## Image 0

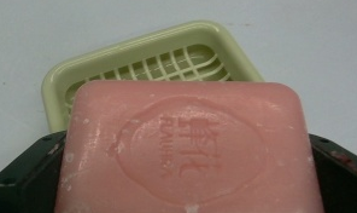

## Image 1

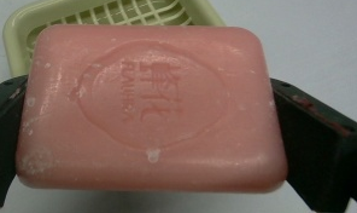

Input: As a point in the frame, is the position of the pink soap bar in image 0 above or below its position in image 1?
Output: below
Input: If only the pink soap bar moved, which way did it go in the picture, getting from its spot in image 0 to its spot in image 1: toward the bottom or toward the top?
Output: toward the top
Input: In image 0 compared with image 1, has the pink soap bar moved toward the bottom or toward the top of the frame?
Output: toward the bottom
